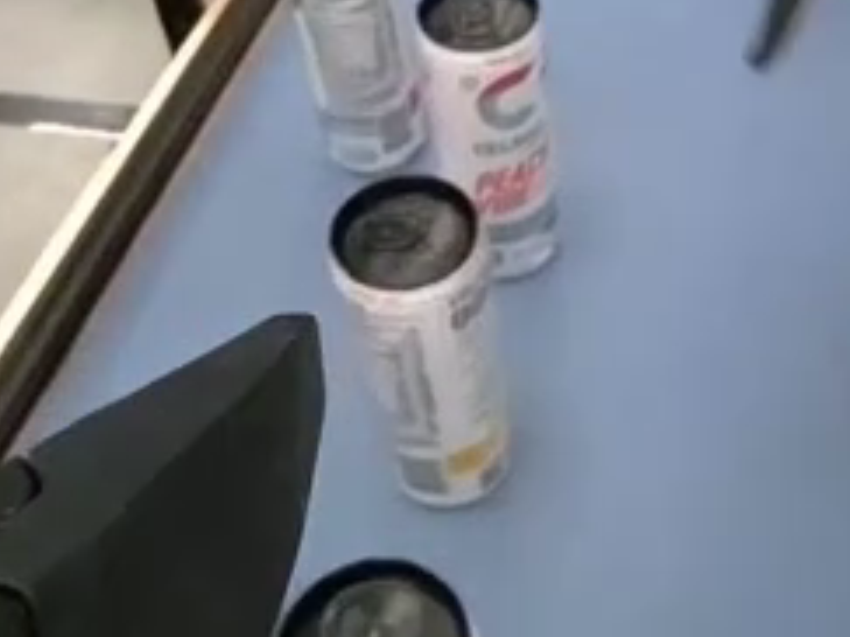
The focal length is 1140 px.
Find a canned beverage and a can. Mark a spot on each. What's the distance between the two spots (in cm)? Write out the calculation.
Canned beverage: at (480, 5), depth ~ 52.4 cm
Can: at (411, 257), depth ~ 43.0 cm
Offset in the image plane ~ 11.1 cm
Depth offset = 52.4 - 43.0 = 9.4 cm
Total distance = sqrt(offset in the image plane**2 + depth offset**2) = sqrt(11.1**2 + 9.4**2) = 14.5 cm
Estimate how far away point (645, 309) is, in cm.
63.1
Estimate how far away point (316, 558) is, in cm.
53.1
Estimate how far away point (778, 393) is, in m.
0.587
